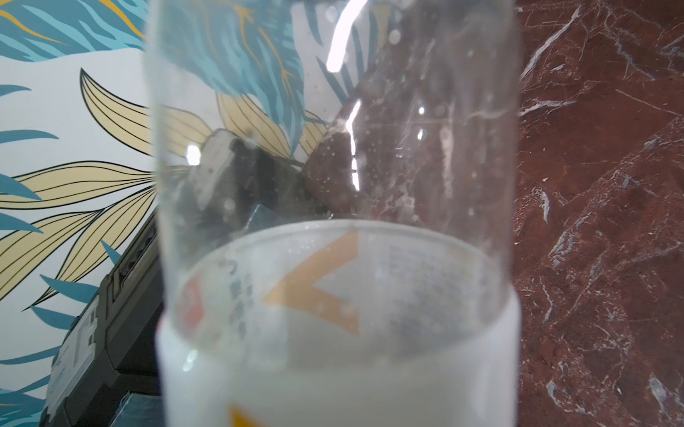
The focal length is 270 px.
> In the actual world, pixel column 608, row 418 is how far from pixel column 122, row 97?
About 64.0 cm
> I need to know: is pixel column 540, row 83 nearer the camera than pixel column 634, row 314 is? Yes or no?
No
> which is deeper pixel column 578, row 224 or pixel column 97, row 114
Pixel column 97, row 114
